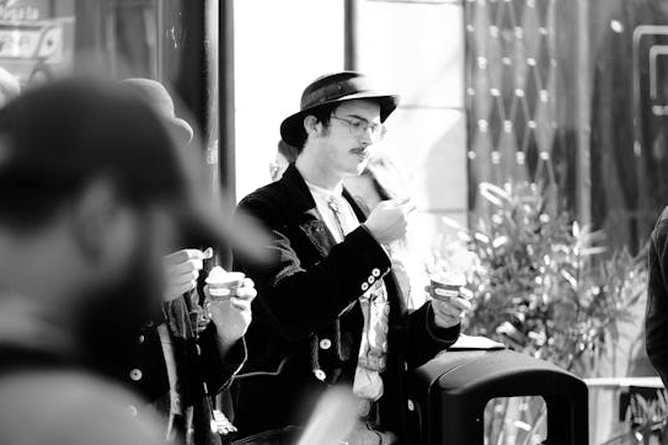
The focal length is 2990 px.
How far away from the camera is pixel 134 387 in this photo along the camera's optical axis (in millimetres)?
7618

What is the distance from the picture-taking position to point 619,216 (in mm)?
16801

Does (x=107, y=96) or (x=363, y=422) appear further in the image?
(x=363, y=422)

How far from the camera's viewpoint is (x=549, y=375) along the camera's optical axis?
903 cm

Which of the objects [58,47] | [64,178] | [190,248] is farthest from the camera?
[58,47]

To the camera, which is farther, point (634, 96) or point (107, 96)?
point (634, 96)

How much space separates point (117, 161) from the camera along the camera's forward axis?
282cm

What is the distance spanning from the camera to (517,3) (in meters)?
16.4

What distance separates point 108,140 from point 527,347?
12328mm

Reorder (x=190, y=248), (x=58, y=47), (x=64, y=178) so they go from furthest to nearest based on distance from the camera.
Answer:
(x=58, y=47), (x=190, y=248), (x=64, y=178)

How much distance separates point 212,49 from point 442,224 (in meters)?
7.36

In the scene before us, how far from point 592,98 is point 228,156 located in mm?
6816

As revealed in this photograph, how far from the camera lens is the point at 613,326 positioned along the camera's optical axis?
15881 mm

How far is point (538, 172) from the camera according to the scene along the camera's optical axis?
16.5 m

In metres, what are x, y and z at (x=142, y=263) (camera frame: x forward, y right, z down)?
(2.87, -0.18, 0.04)

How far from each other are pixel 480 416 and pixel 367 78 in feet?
3.55

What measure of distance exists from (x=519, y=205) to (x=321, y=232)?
7.11m

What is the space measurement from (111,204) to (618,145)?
557 inches

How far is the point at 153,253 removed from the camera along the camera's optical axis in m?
2.89

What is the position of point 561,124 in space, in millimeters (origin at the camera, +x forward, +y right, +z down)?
(16653, 1267, -545)

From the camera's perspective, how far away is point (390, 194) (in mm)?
9489

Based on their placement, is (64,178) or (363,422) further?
(363,422)

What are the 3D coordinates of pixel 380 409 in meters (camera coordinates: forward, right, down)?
(8.62, 0.14, 0.54)
